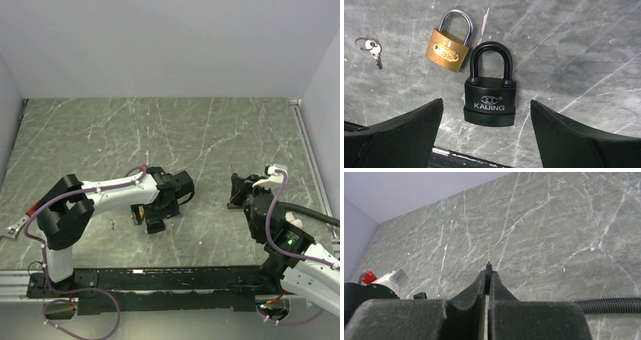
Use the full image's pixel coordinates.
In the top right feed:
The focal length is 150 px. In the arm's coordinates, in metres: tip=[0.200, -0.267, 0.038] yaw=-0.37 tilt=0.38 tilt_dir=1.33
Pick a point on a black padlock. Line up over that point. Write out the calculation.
Black padlock: pixel (490, 99)
Where the gripper would land: (486, 101)
Offset right in the picture: about 0.004 m
Offset up in the picture: about 0.003 m
Picture right, in the arm's axes = (cos(yaw), sin(yaw)) = (cos(-0.37), sin(-0.37)) = (0.932, -0.362)
Picture up, in the arm's axes = (-sin(yaw), cos(yaw)) = (0.362, 0.932)
Move = offset right * picture right + offset up * picture up = 0.004 * (0.932, -0.362) + 0.003 * (0.362, 0.932) = (0.005, 0.001) m
New position = tip + move = (0.200, -0.267) + (0.005, 0.001) = (0.205, -0.266) m
Length of the move = sqrt(0.005^2 + 0.001^2) = 0.005 m
Lined up before the move (within 0.02 m)? 0.005 < 0.02, so yes
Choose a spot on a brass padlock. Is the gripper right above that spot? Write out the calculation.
Brass padlock: pixel (447, 50)
Where the gripper would land: (486, 101)
Offset right in the picture: about -0.038 m
Offset up in the picture: about 0.046 m
Picture right, in the arm's axes = (cos(yaw), sin(yaw)) = (cos(-0.37), sin(-0.37)) = (0.932, -0.362)
Picture up, in the arm's axes = (-sin(yaw), cos(yaw)) = (0.362, 0.932)
Move = offset right * picture right + offset up * picture up = -0.038 * (0.932, -0.362) + 0.046 * (0.362, 0.932) = (-0.019, 0.057) m
New position = tip + move = (0.200, -0.267) + (-0.019, 0.057) = (0.181, -0.210) m
Length of the move = sqrt((-0.019)^2 + 0.057^2) = 0.060 m
Lined up (within 0.02 m)? 0.060 >= 0.02, so no
